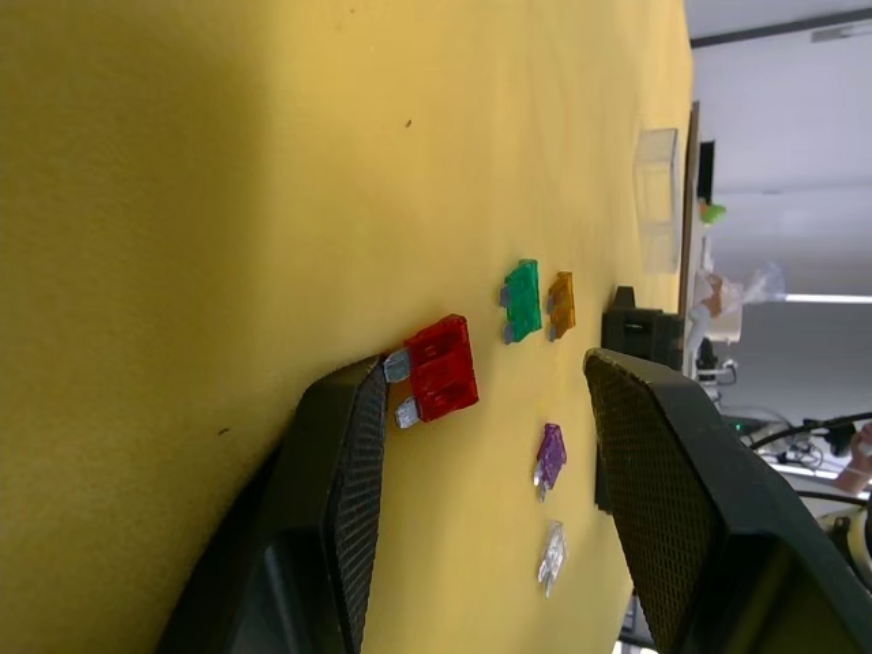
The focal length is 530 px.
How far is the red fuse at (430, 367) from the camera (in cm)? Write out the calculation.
Actual size ≈ 1.7 cm
Opposite edges: (421, 331), (443, 414)
Size in the image = sqrt((443 - 421)^2 + (414 - 331)^2) = 86 px
Depth = focal length * actual size / size in the image = 530 * 1.7 / 86 = 10.5 cm
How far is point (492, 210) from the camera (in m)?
0.129
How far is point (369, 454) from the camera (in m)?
0.073
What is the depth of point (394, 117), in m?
0.091
